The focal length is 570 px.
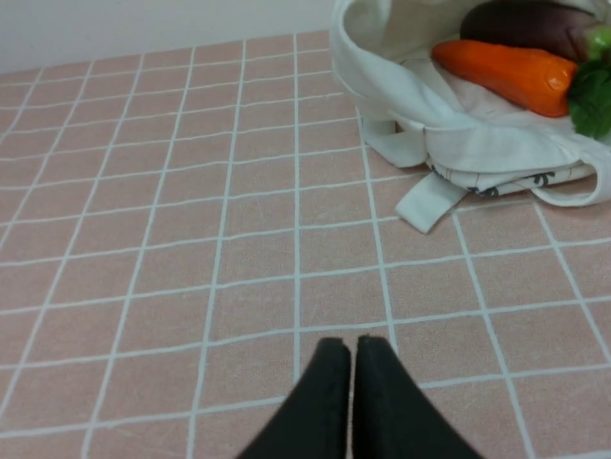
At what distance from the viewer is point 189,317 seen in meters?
0.31

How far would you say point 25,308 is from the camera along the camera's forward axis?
0.33m

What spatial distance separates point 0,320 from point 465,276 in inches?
9.96

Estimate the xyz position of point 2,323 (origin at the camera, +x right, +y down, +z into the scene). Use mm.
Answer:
(-164, 51, 323)

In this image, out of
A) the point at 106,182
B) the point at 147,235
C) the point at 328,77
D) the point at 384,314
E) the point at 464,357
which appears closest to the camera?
the point at 464,357

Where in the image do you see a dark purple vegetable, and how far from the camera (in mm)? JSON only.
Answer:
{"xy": [522, 26], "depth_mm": 396}

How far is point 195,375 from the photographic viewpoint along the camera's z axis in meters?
0.28

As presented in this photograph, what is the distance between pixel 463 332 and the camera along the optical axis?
27.5 cm

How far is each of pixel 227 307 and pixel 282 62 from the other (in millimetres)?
284

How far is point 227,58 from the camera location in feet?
1.76

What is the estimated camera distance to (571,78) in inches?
14.18

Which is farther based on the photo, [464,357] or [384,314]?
[384,314]

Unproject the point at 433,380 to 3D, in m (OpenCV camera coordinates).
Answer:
(0.058, 0.069, 0.258)

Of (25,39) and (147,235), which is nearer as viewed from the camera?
(147,235)

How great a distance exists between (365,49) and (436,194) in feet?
0.30

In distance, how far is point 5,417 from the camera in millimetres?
277

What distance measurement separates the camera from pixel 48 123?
19.20 inches

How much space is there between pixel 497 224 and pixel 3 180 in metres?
0.35

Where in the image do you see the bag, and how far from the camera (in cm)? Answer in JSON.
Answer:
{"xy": [478, 140], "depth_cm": 29.9}
